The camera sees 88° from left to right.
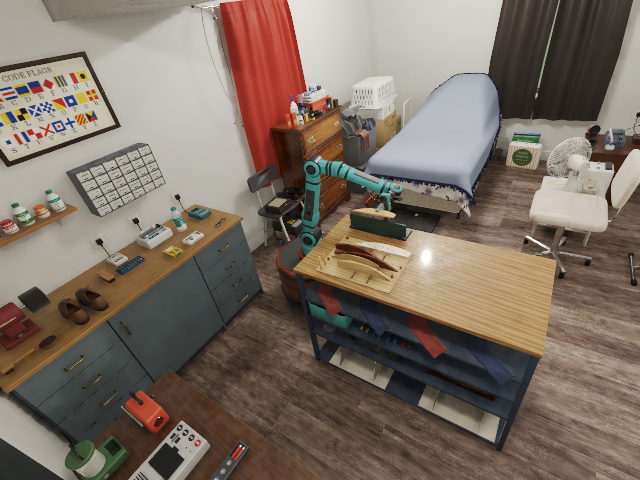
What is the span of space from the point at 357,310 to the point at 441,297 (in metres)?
0.489

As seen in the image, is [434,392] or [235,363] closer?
[434,392]

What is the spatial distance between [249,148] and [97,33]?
1.446 m

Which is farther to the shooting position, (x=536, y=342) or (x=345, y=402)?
(x=345, y=402)

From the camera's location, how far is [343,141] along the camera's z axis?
155.69 inches

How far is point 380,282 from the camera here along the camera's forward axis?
1689mm

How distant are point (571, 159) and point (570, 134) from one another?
1738mm

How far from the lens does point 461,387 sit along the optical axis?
174.8cm

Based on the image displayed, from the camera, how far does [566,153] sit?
284.7 centimetres

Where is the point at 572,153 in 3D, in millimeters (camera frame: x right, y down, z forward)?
(2125, -728, 2772)

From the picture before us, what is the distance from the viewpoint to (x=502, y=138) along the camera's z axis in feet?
14.758

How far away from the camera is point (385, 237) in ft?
6.582

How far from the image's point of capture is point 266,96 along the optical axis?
313.5 centimetres

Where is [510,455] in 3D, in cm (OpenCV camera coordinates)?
(101.7, 115.1, 175.9)

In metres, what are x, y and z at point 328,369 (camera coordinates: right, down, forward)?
(0.060, 0.912, 2.318)

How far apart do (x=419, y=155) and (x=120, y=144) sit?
2679 millimetres

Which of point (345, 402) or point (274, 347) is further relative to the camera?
point (274, 347)

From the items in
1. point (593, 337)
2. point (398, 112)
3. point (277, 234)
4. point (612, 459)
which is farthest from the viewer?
point (398, 112)

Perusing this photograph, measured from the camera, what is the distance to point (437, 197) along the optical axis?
334.1 centimetres

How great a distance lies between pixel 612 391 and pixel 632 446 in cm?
30.8

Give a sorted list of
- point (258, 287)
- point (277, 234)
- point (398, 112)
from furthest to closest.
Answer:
point (398, 112)
point (277, 234)
point (258, 287)

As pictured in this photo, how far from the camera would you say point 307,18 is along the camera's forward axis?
350.7 cm

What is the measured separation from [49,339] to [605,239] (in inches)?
166.94
